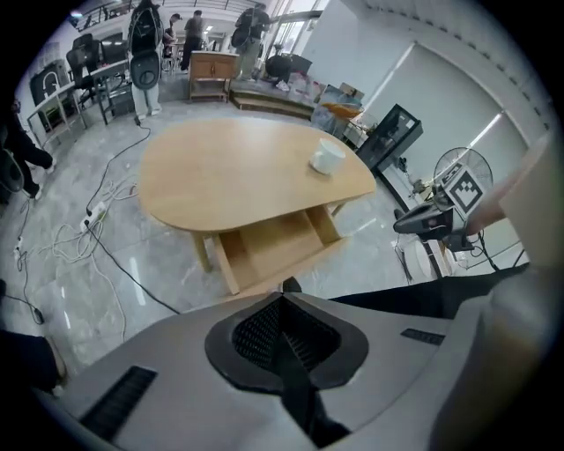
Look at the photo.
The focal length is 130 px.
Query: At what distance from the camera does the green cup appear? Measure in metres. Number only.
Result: Green cup not found.
Query: How far does pixel (x=182, y=295) sit from pixel (x=219, y=161)? Measure in metres. Number only.
Result: 0.642
Query: Checking: how far is the white cup seen at (x=328, y=158) from pixel (x=251, y=128)? Measure in metres. Number only.
Result: 0.332
